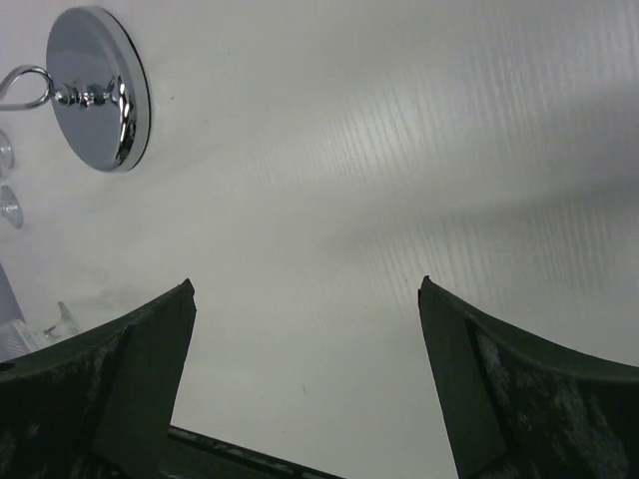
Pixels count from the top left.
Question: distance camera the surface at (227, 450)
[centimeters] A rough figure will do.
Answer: 45 cm

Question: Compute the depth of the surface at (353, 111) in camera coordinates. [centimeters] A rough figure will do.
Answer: 23 cm

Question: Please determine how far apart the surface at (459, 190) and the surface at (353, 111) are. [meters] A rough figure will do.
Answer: 0.08 m

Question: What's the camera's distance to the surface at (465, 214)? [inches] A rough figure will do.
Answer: 8 in

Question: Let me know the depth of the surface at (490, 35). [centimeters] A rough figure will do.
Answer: 18 cm

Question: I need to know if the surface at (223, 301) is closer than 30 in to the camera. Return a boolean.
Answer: true

